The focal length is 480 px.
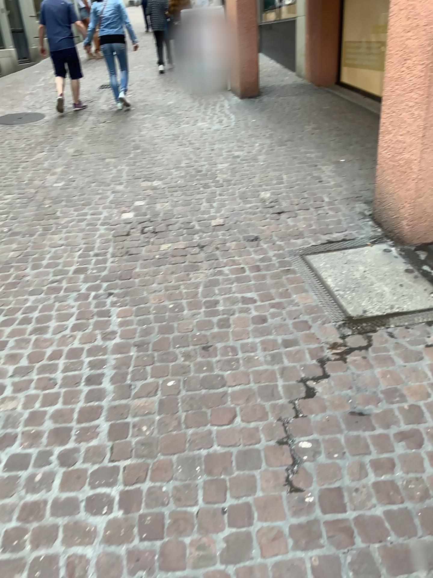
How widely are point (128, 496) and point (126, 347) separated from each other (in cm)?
85

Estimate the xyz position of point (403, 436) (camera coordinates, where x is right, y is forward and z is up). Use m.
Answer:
(0.70, 1.78, -0.57)

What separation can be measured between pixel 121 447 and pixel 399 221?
224cm

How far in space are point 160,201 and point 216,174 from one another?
28.6 inches

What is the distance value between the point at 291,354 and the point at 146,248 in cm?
146

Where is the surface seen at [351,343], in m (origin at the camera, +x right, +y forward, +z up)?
(0.65, 2.29, -0.29)

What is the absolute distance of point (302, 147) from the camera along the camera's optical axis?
16.1 ft

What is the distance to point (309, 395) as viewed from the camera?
6.61 feet

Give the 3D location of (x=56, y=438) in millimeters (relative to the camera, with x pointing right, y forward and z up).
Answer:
(-637, 1917, -621)

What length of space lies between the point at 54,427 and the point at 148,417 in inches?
15.4

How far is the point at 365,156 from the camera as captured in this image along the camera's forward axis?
4.58 meters

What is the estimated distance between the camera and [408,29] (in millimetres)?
2734

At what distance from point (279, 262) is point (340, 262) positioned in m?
0.37

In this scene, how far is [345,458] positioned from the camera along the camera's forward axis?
1723mm

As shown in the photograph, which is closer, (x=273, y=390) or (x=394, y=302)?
(x=273, y=390)

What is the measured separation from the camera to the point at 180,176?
178 inches

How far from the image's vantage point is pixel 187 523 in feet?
5.13

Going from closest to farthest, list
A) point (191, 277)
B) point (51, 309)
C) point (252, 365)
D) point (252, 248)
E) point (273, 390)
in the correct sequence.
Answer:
point (273, 390), point (252, 365), point (51, 309), point (191, 277), point (252, 248)

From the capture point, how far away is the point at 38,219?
12.9 ft

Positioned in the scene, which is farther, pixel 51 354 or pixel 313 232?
pixel 313 232

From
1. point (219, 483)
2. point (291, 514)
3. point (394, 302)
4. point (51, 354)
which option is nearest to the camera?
point (291, 514)

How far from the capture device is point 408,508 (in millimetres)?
1542

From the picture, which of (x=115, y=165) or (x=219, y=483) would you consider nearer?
(x=219, y=483)
